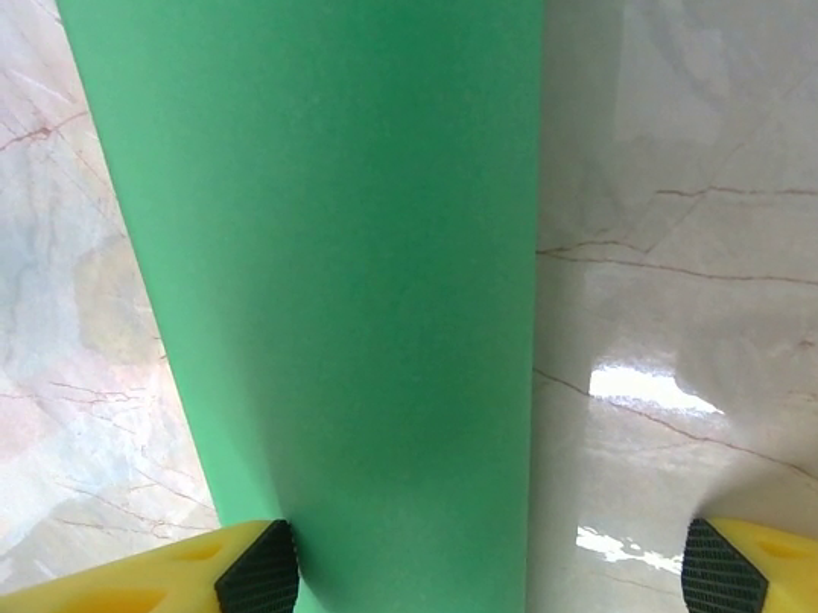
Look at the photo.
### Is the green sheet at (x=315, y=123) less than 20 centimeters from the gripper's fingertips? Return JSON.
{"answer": true}

